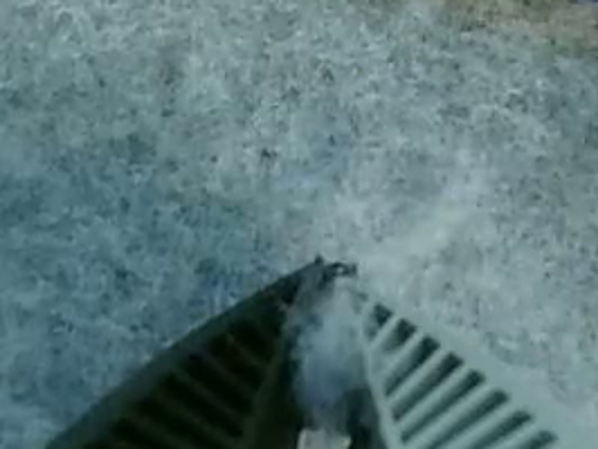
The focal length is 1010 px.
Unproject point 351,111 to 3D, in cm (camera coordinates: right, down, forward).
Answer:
(0.7, -1.6, 14.1)

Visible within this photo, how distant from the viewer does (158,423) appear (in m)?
0.102

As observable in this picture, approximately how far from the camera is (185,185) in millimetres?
141

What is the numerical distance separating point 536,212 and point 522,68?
0.021 m

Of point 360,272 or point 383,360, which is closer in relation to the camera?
point 383,360

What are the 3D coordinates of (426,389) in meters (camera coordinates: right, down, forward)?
(0.013, 0.017, 0.103)

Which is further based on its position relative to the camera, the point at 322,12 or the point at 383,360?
the point at 322,12

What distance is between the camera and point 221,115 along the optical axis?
14.1 centimetres

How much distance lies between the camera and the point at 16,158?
0.141m

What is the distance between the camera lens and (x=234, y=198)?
14.1cm

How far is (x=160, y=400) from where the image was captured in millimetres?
105

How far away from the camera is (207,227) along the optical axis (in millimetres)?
141

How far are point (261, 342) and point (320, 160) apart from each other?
0.111ft

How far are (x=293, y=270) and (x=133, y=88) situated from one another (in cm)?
3.3

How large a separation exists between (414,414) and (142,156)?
0.060 metres

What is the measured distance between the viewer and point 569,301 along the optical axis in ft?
0.459

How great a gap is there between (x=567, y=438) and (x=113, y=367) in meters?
0.068

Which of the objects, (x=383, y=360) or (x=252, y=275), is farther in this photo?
(x=252, y=275)

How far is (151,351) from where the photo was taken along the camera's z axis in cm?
14.0

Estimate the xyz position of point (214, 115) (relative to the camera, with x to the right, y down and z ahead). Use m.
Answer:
(-0.012, -0.015, 0.141)

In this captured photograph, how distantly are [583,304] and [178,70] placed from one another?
0.065 meters
